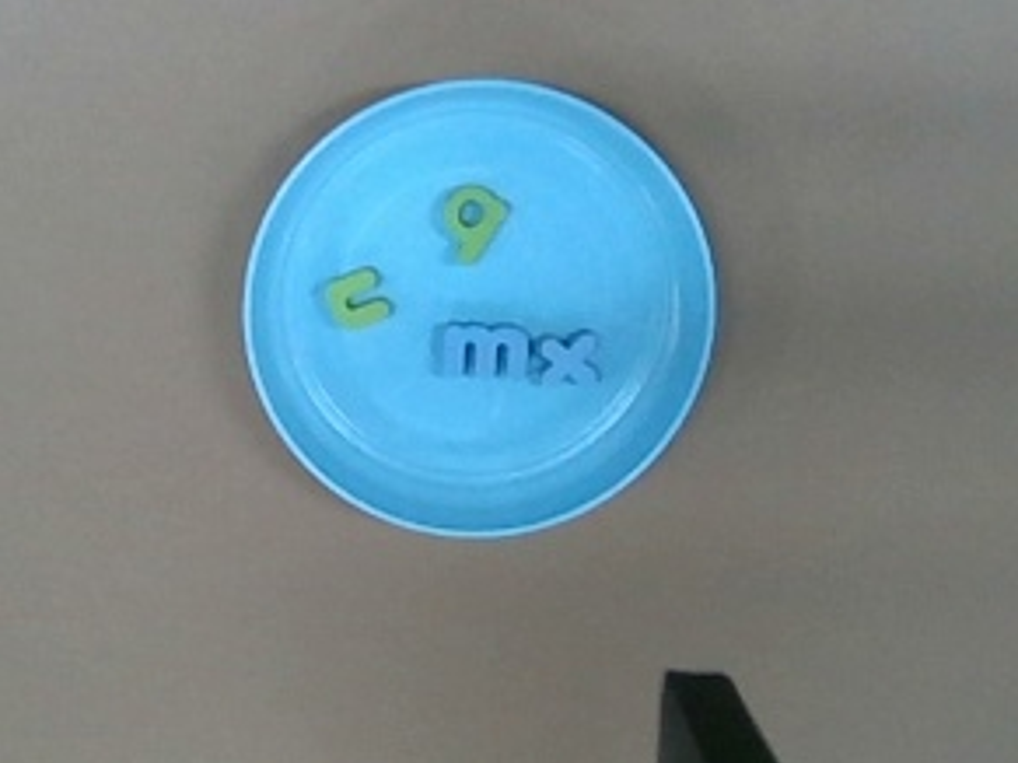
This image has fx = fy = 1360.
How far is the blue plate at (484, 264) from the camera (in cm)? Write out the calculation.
Physical size ≈ 20.1 cm
Edges: (315, 473), (644, 144)
Apparent size = sqrt((644 - 315)^2 + (473 - 144)^2) = 465 px
Depth = focal length * physical size / apparent size = 1360 * 20.1 / 465 = 58.8 cm
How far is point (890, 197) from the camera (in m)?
0.592
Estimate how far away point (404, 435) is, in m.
0.608
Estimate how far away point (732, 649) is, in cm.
63.1
